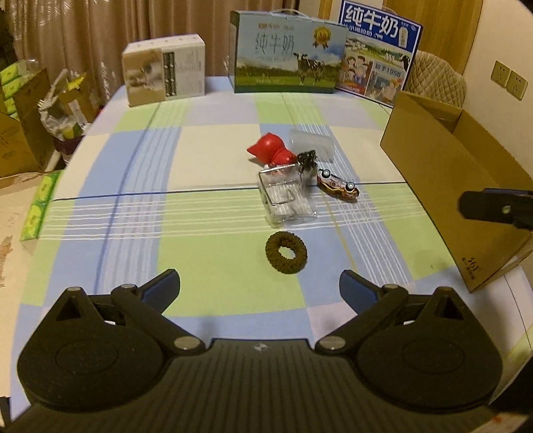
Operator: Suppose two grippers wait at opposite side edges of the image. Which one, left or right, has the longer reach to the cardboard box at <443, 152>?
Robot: left
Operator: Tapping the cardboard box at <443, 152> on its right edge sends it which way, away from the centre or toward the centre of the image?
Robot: toward the centre
